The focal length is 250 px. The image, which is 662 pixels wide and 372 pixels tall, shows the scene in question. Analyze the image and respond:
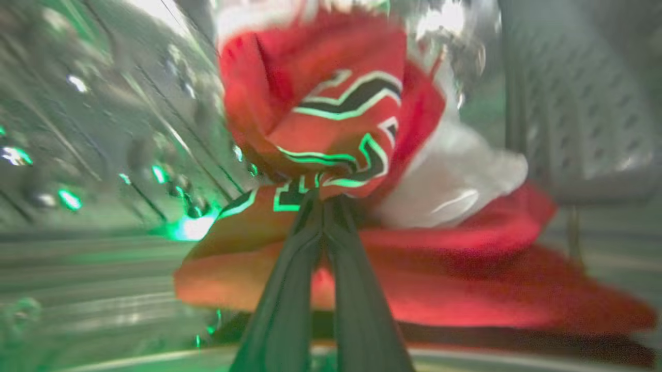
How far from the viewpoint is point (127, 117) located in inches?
5.61

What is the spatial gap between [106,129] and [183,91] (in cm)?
4.7

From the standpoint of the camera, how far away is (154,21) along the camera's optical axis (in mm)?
146

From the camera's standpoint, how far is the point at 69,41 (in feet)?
0.42

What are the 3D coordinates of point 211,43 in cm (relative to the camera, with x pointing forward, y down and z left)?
(15.7, -8.5, 7.5)

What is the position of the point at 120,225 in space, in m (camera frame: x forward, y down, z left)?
(0.141, 0.027, 0.120)

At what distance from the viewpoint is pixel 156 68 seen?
14.8 cm

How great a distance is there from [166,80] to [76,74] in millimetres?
44

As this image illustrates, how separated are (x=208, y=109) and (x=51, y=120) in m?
0.08

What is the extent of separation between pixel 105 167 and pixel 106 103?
0.120 feet

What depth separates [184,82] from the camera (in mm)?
154

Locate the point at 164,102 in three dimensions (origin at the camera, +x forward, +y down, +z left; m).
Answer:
(0.150, -0.046, 0.100)

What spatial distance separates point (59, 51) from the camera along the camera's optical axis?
12.7cm

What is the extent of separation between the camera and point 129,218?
14.3 cm

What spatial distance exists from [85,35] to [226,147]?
96 millimetres

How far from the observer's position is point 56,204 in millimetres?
128

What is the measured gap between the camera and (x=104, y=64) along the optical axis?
137 mm
